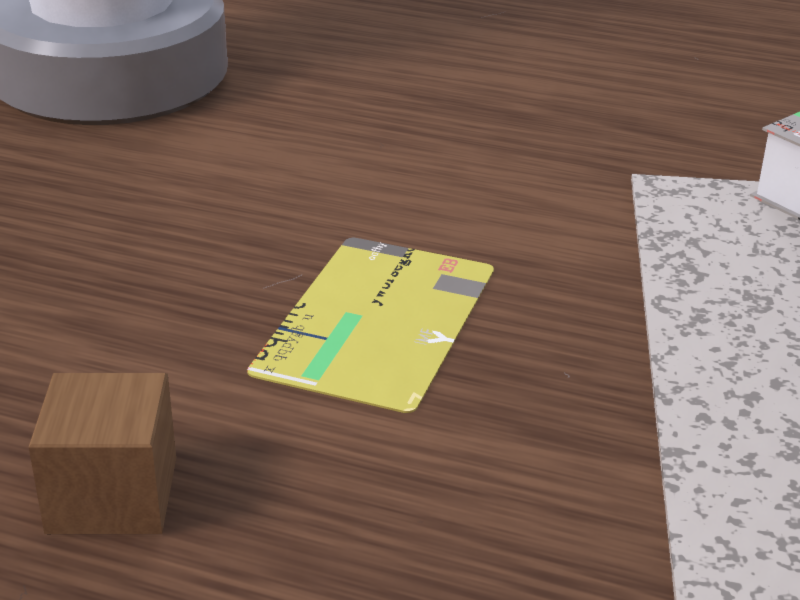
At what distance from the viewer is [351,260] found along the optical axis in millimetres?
451

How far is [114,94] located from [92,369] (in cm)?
16.5

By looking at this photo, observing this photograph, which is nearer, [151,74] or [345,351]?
[345,351]

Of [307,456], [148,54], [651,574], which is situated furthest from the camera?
[148,54]

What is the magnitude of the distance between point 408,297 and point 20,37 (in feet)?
0.673

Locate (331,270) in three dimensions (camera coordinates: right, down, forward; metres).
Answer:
(-0.023, -0.010, 0.445)

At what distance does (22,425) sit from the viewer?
37.6 cm

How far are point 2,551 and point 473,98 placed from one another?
0.304m

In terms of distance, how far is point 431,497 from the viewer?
353 millimetres

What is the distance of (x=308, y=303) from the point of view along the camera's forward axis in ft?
1.406

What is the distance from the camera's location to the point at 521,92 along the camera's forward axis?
0.569 meters

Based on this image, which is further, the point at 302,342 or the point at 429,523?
the point at 302,342

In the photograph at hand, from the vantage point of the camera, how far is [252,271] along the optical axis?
1.462 ft

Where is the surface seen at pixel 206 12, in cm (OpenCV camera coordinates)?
(-8.0, -11.9, 54.6)

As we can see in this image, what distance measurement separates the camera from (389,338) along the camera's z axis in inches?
16.26

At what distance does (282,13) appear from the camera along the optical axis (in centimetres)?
64.0

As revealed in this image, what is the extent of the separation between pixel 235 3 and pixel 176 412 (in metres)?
0.323
